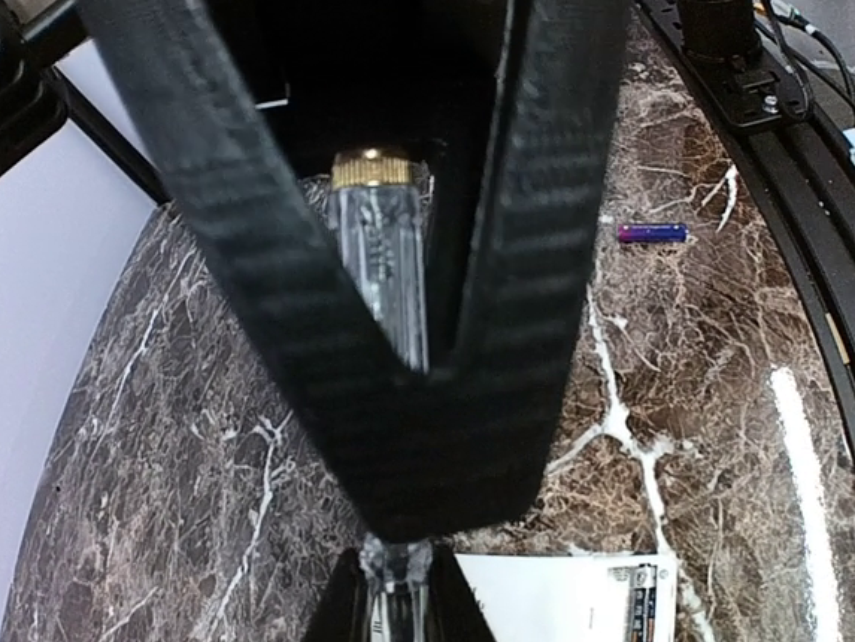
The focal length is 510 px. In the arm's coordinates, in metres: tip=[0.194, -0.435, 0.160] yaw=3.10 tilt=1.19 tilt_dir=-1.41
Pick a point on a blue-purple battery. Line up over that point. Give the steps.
Blue-purple battery: at (634, 232)
Going straight down, the gripper lands at: (545, 607)
Error right in the picture ~ 0.090 m
Error up in the picture ~ 0.191 m
Picture right, in the arm's axes = (cos(yaw), sin(yaw)) = (cos(3.10), sin(3.10)) = (-0.999, 0.042)
Picture up, in the arm's axes = (-sin(yaw), cos(yaw)) = (-0.042, -0.999)
Move = error right * picture right + error up * picture up = 0.090 * (-0.999, 0.042) + 0.191 * (-0.042, -0.999) = (-0.098, -0.187) m
New position = tip + move = (0.194, -0.435) + (-0.098, -0.187) = (0.096, -0.622) m
Length of the move = sqrt((-0.098)**2 + (-0.187)**2) = 0.211 m
Lined up before moving (within 0.02 m)? 0.211 >= 0.02, so no
